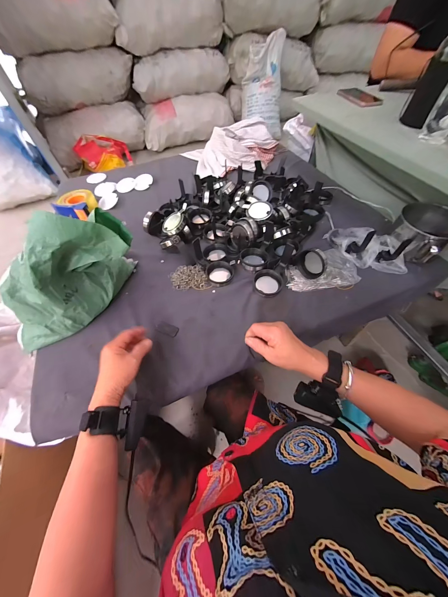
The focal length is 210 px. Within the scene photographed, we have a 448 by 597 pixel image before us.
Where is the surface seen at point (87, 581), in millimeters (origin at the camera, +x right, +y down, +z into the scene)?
(-142, 295, 223)

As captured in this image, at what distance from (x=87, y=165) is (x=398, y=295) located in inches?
92.42

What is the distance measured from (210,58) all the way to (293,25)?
693 millimetres

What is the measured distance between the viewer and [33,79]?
1568 millimetres

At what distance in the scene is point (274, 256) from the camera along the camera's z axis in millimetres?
588

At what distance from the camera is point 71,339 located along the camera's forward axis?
0.484 meters

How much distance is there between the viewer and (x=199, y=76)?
178.9 centimetres

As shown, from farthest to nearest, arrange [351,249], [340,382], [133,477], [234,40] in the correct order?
1. [234,40]
2. [351,249]
3. [133,477]
4. [340,382]

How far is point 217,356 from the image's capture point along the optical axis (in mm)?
446

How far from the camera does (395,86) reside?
2.364ft

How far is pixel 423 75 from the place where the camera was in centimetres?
52.6

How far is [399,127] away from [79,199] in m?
1.000

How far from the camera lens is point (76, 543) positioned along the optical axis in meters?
0.237

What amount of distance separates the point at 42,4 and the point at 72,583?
2.588m

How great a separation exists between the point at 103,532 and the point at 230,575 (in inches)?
6.91

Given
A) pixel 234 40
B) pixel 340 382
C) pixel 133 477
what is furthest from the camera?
pixel 234 40

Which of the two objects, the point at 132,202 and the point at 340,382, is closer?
the point at 340,382

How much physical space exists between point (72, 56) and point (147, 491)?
263.4cm

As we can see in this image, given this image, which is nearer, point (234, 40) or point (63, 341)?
point (63, 341)

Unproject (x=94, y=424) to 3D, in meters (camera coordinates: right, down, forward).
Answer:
(-0.180, 0.176, 0.299)

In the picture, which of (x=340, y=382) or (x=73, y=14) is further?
(x=73, y=14)

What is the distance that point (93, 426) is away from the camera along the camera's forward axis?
11.72 inches

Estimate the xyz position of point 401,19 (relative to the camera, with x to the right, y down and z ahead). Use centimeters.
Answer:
(63.7, -100.4, 76.8)
